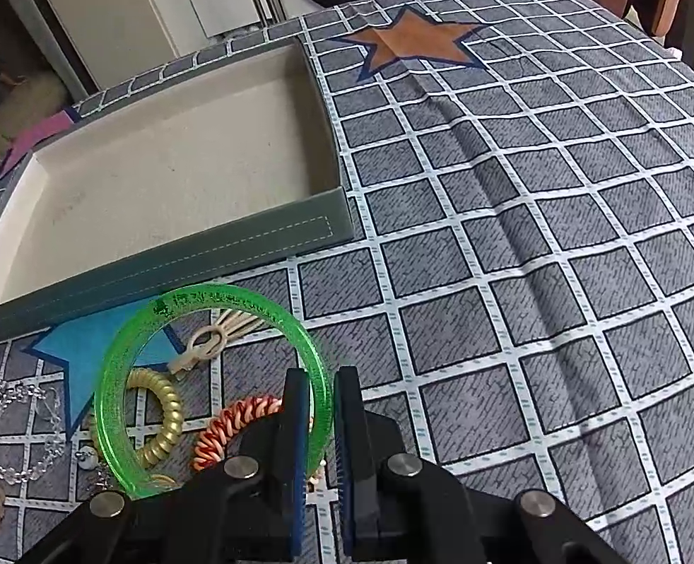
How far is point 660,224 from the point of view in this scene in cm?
19.2

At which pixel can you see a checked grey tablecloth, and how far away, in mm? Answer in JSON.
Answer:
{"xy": [577, 285], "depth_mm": 183}

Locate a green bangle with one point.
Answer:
(157,321)

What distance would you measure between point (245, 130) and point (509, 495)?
0.962 feet

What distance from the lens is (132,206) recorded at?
28.5cm

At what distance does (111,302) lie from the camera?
0.759 feet

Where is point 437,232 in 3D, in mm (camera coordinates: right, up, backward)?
(47, 25, -219)

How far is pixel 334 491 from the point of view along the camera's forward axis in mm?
156

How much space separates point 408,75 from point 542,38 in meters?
0.14

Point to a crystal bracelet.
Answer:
[35, 437]

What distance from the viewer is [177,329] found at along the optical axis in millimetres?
218

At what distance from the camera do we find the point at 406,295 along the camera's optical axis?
0.20m

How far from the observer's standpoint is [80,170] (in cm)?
34.6

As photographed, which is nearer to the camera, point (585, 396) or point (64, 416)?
point (585, 396)

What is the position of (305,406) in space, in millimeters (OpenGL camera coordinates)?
(-10, -30, -102)

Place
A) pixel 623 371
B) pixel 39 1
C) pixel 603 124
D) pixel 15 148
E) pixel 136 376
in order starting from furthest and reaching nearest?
pixel 39 1 → pixel 15 148 → pixel 603 124 → pixel 136 376 → pixel 623 371

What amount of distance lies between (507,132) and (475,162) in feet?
0.12

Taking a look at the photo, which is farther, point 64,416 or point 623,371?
point 64,416

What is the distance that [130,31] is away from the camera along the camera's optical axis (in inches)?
34.26

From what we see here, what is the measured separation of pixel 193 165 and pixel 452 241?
0.20 m
